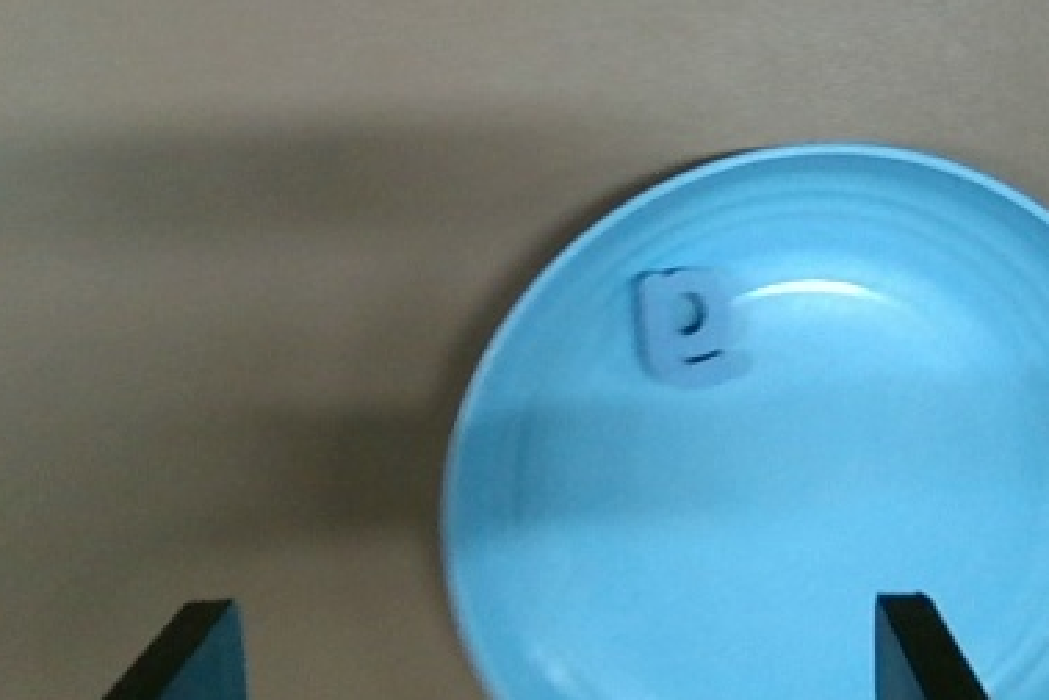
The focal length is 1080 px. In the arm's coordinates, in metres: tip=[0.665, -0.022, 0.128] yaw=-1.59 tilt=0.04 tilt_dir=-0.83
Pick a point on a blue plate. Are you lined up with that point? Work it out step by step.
Blue plate: at (820, 380)
Going straight down, the gripper lands at: (573, 400)
Offset right in the picture ≈ 0.068 m
Offset up in the picture ≈ 0.003 m
Picture right, in the arm's axes = (cos(yaw), sin(yaw)) = (cos(-1.59), sin(-1.59)) = (-0.019, -1.000)
Picture up, in the arm's axes = (-sin(yaw), cos(yaw)) = (1.000, -0.019)
Move = offset right * picture right + offset up * picture up = 0.068 * (-0.019, -1.000) + 0.003 * (1.000, -0.019) = (0.002, -0.068) m
Goal = tip + move = (0.665, -0.022) + (0.002, -0.068) = (0.667, -0.090) m
Distance to move = sqrt(0.002^2 + (-0.068)^2) = 0.068 m
Lined up (within 0.02 m)? 0.068 >= 0.02, so no
